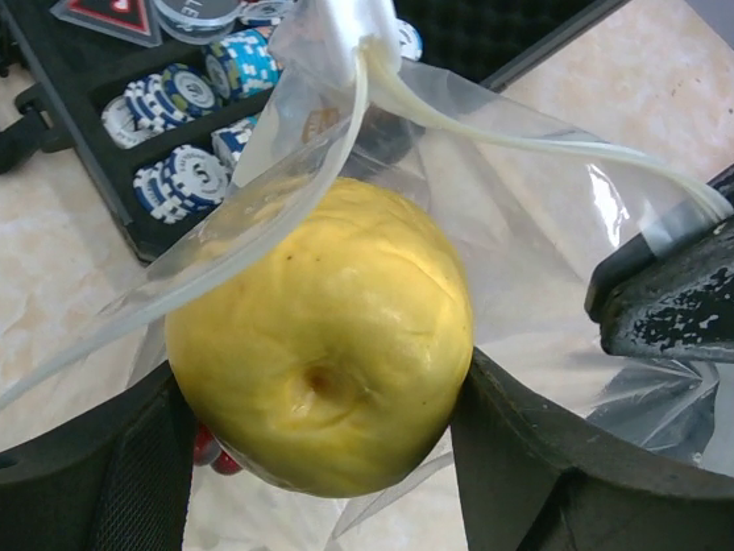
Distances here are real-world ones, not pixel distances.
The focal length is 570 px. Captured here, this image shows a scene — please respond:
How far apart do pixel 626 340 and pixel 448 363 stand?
31mm

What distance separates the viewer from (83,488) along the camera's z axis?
69 millimetres

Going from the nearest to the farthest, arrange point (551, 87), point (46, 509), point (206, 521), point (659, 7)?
point (46, 509)
point (206, 521)
point (551, 87)
point (659, 7)

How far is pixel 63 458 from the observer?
0.072 m

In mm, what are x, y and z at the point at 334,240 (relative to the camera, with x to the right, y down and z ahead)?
(-6, -7, 106)

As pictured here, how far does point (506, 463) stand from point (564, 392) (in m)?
0.338

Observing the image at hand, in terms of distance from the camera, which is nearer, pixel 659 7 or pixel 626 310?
pixel 626 310

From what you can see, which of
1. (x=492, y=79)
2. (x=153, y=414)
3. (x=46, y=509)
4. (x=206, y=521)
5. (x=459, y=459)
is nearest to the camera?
(x=46, y=509)

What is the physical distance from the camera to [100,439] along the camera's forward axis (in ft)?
0.266

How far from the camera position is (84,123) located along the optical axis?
12.20 inches

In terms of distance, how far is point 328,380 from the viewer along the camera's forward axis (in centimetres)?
11.0

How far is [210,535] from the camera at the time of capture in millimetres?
320

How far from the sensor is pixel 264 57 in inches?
13.30

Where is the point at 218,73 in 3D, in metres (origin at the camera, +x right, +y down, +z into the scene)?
(-0.091, -0.123, 0.341)

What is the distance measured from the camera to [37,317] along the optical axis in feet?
1.054

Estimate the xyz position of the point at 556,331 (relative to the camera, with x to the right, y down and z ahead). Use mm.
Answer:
(134, 40, 415)

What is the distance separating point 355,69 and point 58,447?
8.2cm

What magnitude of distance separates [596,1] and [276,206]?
0.341 metres

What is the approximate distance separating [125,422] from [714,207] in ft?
0.330

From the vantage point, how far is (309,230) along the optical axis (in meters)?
0.107

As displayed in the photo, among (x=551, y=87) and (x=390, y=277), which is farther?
(x=551, y=87)

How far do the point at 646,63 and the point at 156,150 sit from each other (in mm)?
457
